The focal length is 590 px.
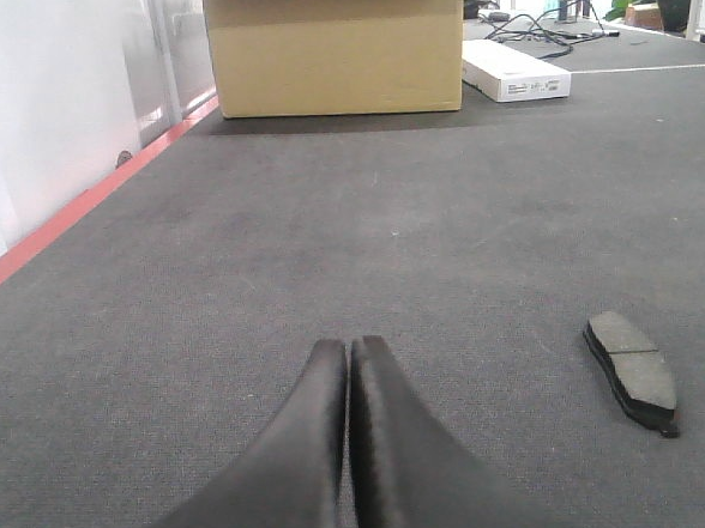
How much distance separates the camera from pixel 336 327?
1.506 feet

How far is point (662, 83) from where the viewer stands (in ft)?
3.944

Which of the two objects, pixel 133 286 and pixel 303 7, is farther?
pixel 303 7

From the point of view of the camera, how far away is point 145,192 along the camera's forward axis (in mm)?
775

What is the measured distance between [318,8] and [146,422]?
85.2cm

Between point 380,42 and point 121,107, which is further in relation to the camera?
point 380,42

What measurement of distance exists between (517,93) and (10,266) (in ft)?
2.971

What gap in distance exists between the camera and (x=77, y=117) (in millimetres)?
825

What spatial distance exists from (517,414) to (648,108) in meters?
0.855

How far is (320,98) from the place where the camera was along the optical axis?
1098 millimetres

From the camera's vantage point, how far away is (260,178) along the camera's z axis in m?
0.795

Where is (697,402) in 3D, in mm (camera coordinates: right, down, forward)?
(207, 83, 366)

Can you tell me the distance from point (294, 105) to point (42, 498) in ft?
2.923

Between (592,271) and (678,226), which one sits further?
(678,226)

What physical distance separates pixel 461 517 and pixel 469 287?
1.448 ft

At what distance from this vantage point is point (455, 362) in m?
0.414

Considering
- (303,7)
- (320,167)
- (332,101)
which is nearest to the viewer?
(320,167)

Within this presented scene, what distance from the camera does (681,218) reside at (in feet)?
1.974

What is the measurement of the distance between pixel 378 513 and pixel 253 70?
1.103 meters

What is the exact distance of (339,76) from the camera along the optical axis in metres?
1.075

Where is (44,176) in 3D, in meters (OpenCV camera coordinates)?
(-0.390, -0.111, 0.748)

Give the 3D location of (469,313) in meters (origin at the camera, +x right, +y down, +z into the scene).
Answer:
(0.091, 0.038, 0.466)

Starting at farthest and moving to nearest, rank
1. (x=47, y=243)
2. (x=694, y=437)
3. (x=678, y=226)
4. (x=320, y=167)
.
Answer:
(x=320, y=167) → (x=47, y=243) → (x=678, y=226) → (x=694, y=437)
